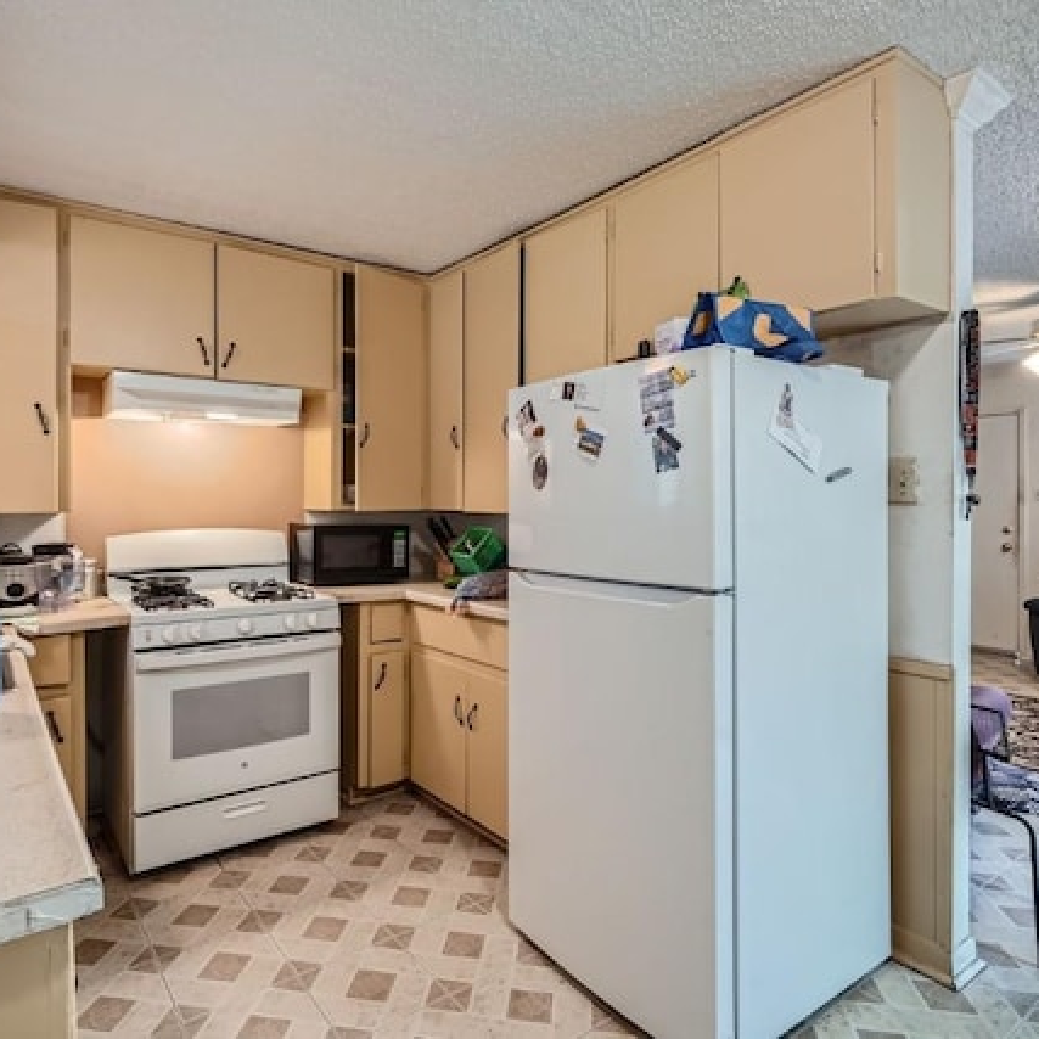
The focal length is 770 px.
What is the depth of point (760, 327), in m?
1.694
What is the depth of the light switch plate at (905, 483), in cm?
202.7
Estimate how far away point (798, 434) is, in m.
1.702
